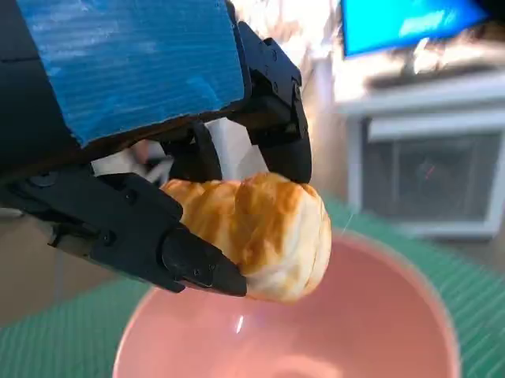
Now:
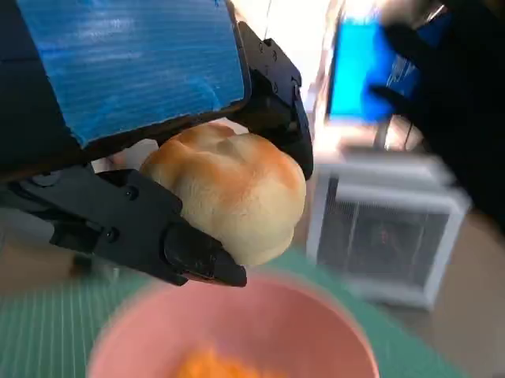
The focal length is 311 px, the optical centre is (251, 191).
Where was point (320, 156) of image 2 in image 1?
[344, 101]
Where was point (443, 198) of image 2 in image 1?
[495, 114]
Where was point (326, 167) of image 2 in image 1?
[353, 109]
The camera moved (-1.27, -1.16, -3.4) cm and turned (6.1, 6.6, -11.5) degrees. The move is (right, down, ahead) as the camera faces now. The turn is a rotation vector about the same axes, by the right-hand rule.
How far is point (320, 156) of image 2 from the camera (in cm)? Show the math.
Same point in image 1: (344, 101)
Lens distortion: small
Corrected for the turn = (344, 101) rotated by (-6.1, -6.6, 11.5) degrees = (317, 153)
Shift in x = 317 - 320 = -3 px, too small to triangulate
Depth ~ 102.2 cm
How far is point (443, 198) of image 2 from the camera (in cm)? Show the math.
Same point in image 1: (495, 114)
Lens distortion: small
Corrected for the turn = (495, 114) rotated by (-6.1, -6.6, 11.5) degrees = (446, 195)
Shift in x = 446 - 443 = 3 px, too small to triangulate
Depth ~ 95.3 cm
